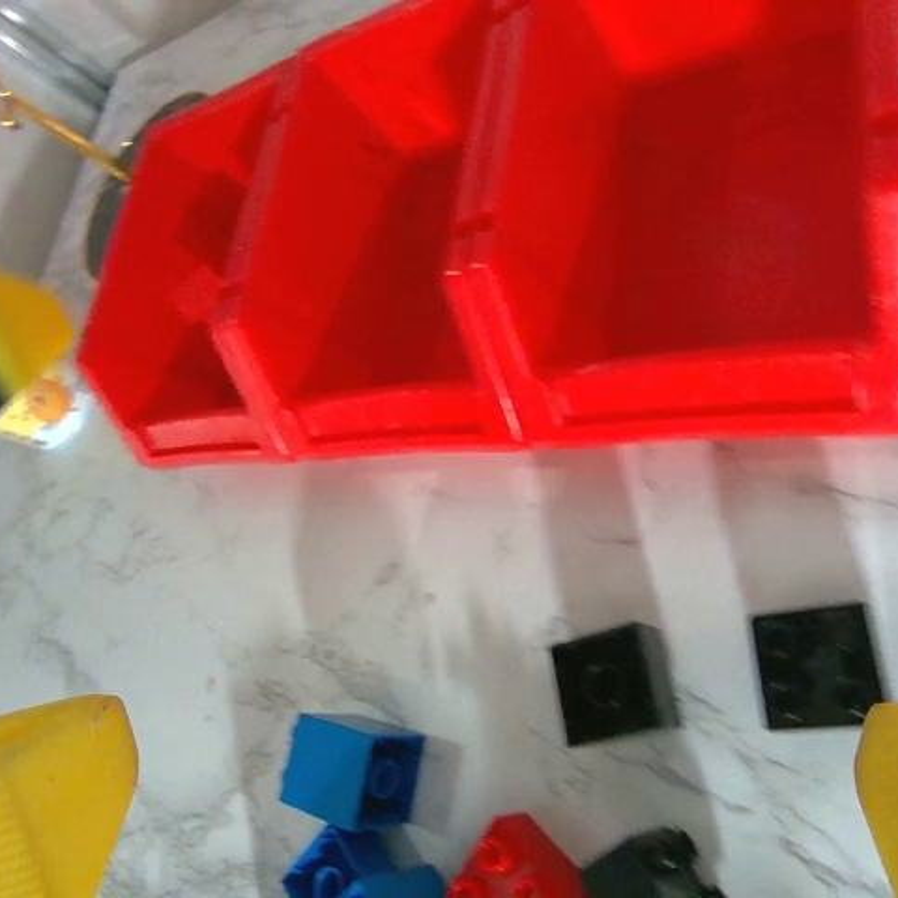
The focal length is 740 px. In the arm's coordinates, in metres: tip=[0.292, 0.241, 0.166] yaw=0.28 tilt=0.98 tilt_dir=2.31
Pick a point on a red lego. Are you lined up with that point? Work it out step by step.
Red lego: pixel (515, 861)
Going straight down, the gripper lands at: (791, 760)
Error right in the picture ≈ -0.081 m
Error up in the picture ≈ -0.029 m
Picture right, in the arm's axes = (cos(yaw), sin(yaw)) = (cos(0.28), sin(0.28)) = (0.961, 0.276)
Picture up, in the arm's axes = (-sin(yaw), cos(yaw)) = (-0.276, 0.961)
Move = error right × picture right + error up × picture up = -0.081 × (0.961, 0.276) + (-0.029) × (-0.276, 0.961) = (-0.070, -0.050) m
New position = tip + move = (0.292, 0.241) + (-0.070, -0.050) = (0.222, 0.191) m
Distance to move = √((-0.070)² + (-0.050)²) = 0.086 m
Lined up (within 0.02 m)? 0.086 ≥ 0.02, so no
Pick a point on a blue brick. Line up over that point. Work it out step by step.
Blue brick: pixel (352, 767)
Going straight down, the gripper lands at: (791, 760)
Error right in the picture ≈ -0.139 m
Error up in the picture ≈ -0.002 m
Picture right, in the arm's axes = (cos(yaw), sin(yaw)) = (cos(0.28), sin(0.28)) = (0.961, 0.276)
Picture up, in the arm's axes = (-sin(yaw), cos(yaw)) = (-0.276, 0.961)
Move = error right × picture right + error up × picture up = -0.139 × (0.961, 0.276) + (-0.002) × (-0.276, 0.961) = (-0.133, -0.040) m
New position = tip + move = (0.292, 0.241) + (-0.133, -0.040) = (0.159, 0.201) m
Distance to move = √((-0.133)² + (-0.040)²) = 0.139 m
Already lined up (within 0.02 m)? 0.139 ≥ 0.02, so no
